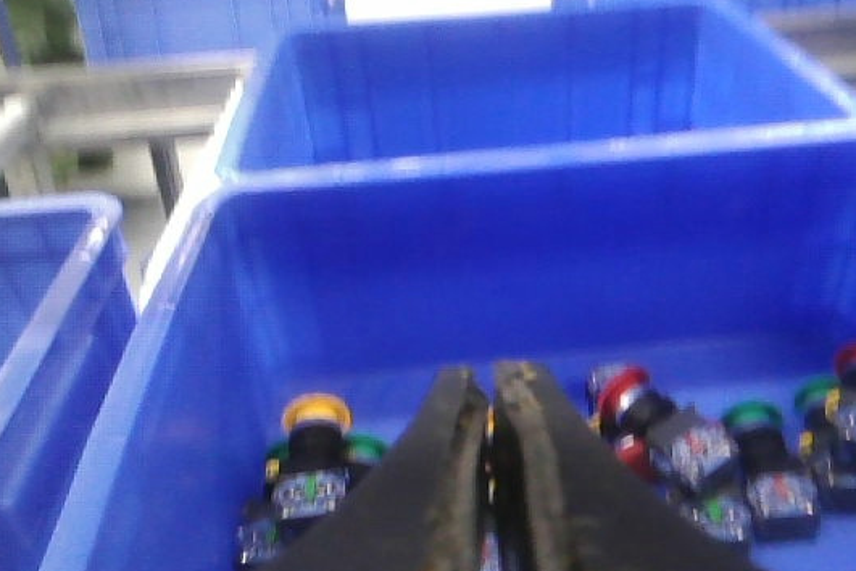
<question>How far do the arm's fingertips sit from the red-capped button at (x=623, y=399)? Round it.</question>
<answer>14 inches</answer>
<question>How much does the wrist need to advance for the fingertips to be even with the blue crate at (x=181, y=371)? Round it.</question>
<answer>9 inches</answer>
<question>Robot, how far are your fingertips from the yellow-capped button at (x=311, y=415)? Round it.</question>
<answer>14 inches</answer>
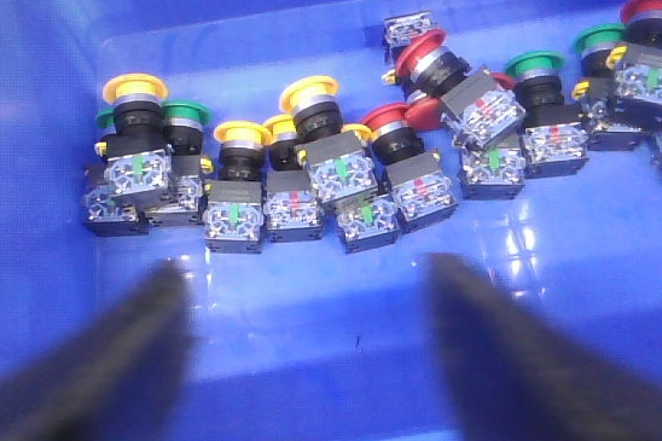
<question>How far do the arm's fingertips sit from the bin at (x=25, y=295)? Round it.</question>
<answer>8 inches</answer>
